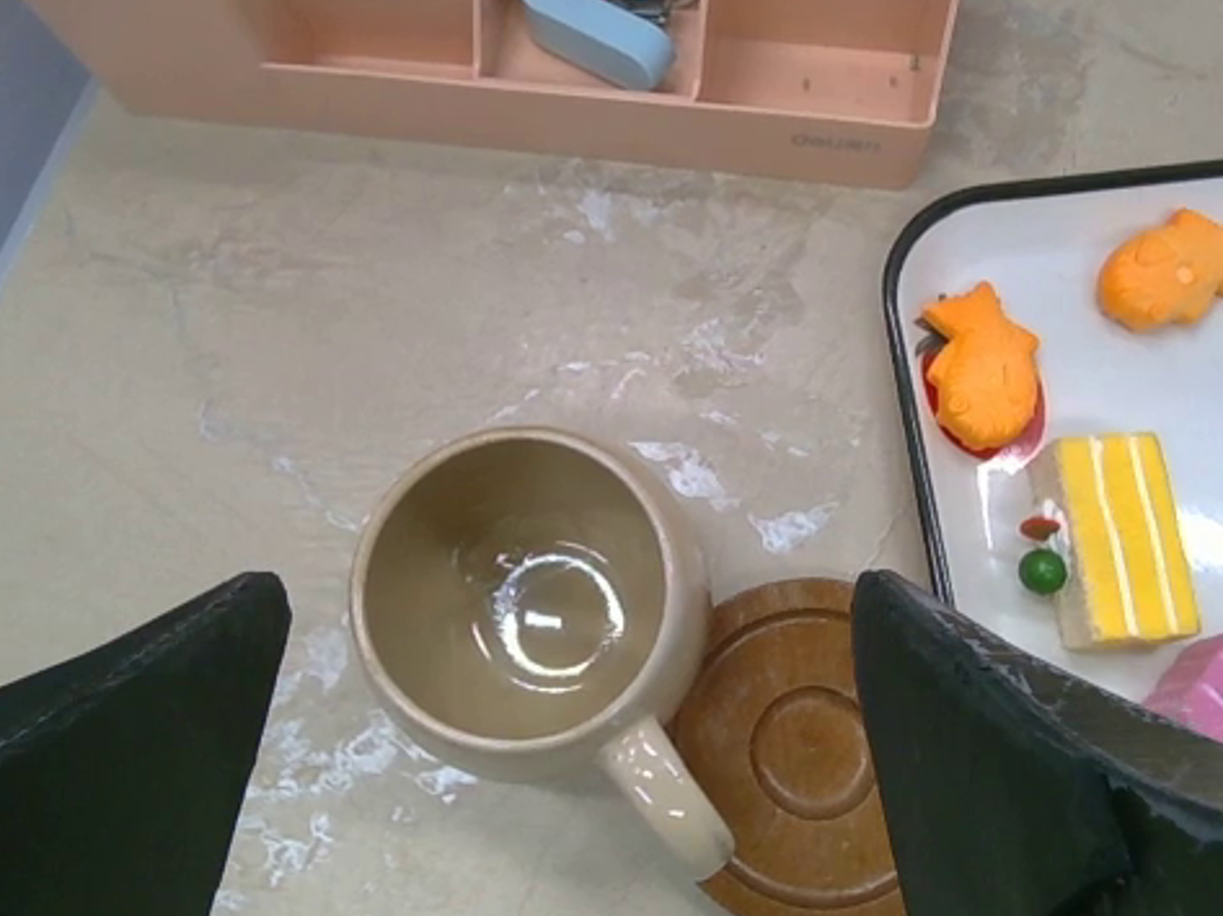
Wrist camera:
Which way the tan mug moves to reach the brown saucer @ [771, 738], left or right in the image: right.
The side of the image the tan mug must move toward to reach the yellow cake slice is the right.
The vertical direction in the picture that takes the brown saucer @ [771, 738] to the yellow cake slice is up.
